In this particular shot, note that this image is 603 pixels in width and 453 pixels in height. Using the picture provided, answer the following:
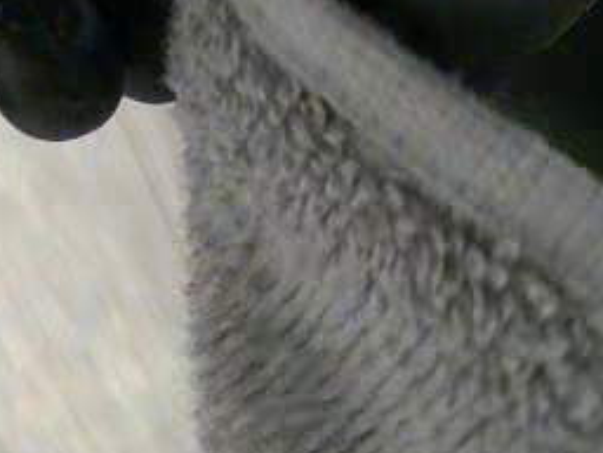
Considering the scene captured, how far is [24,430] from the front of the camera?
22.44 inches

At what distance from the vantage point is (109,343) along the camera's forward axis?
0.60m

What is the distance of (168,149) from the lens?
629 mm

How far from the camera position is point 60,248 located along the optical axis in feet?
1.95

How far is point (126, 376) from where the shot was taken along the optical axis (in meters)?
0.60

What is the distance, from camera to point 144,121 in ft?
2.05

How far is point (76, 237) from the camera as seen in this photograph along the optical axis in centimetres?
59.9
